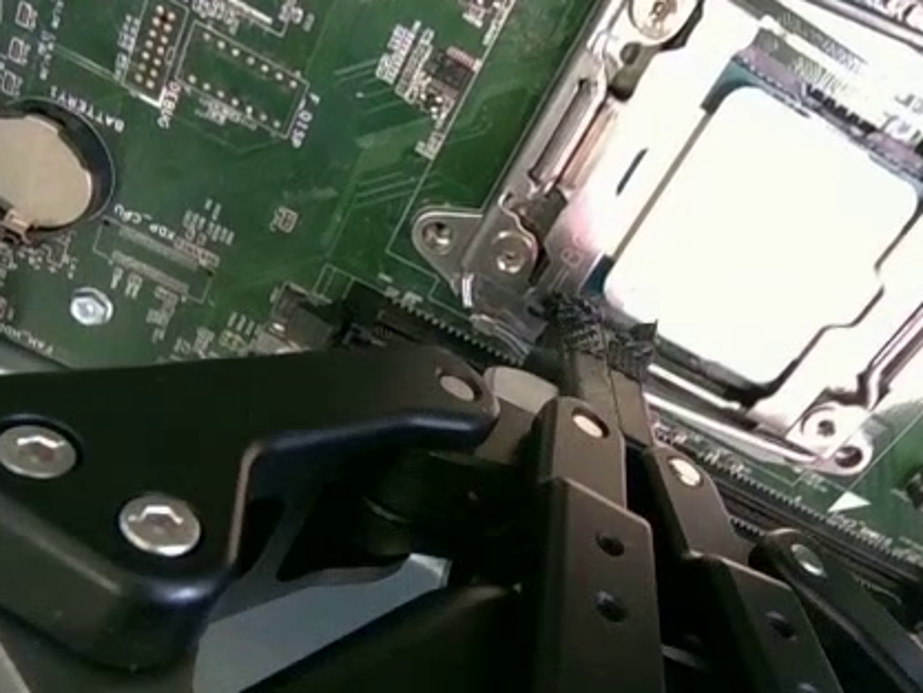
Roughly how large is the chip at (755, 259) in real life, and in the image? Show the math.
Real span ~ 4.4 cm
Edge pixels: (693, 353), (839, 134)
Span in the image = sqrt((839 - 693)**2 + (353 - 134)**2) = 263 px
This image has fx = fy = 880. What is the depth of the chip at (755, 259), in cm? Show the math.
Distance from the camera = focal length * real span / span in the image = 880 * 4.4 / 263 = 14.7 cm
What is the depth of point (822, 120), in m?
0.14
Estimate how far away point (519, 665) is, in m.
0.08
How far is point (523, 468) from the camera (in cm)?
11.4
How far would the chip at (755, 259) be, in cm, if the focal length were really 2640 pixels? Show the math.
Distance from the camera = focal length * real span / span in the image = 2640 * 4.4 / 263 = 44.2 cm
